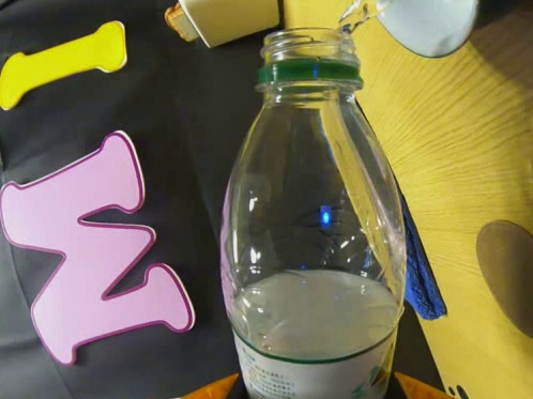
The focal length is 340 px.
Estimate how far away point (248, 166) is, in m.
0.093
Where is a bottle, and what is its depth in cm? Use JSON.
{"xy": [314, 245], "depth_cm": 8.9}
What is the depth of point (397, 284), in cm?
10.2
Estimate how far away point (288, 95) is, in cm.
9.0
